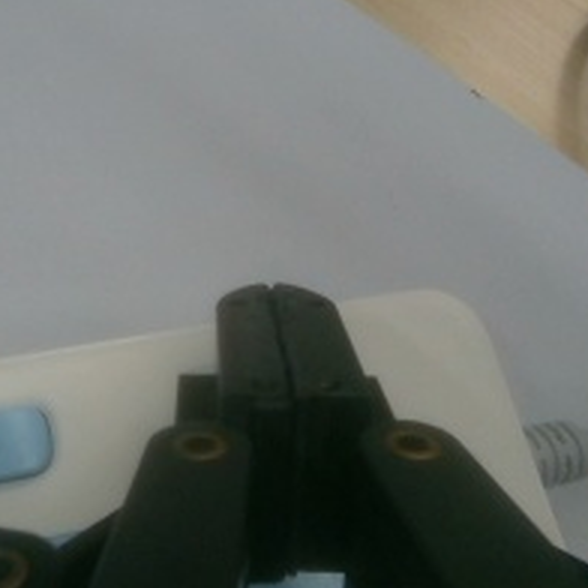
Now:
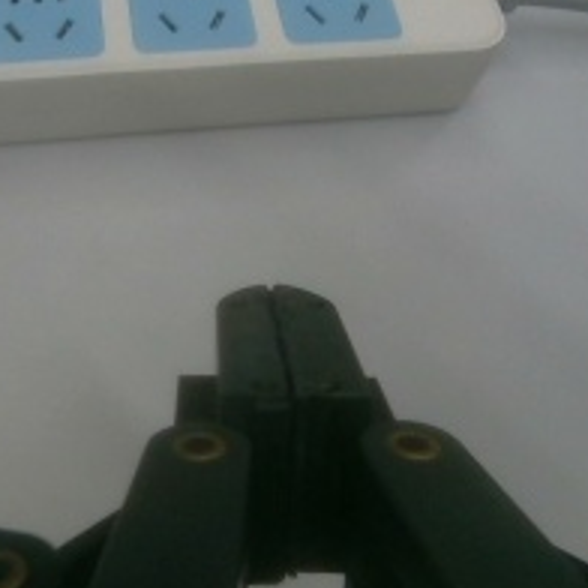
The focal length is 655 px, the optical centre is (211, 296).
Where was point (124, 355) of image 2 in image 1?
out of view
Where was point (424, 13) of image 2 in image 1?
out of view
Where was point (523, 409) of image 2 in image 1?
out of view
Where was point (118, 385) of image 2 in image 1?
out of view
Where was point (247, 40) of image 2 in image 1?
out of view
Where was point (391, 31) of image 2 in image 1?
out of view
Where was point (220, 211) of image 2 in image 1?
out of view
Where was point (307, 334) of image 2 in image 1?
on the gripper
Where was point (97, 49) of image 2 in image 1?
out of view
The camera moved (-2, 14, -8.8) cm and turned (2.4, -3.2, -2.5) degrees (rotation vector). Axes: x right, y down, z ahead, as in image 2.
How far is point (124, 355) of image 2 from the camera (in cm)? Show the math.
Same point in image 1: out of view, so can't triangulate
Estimated depth ≈ 17.4 cm
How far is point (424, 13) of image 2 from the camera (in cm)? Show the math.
Same point in image 1: out of view, so can't triangulate
Estimated depth ≈ 19.0 cm
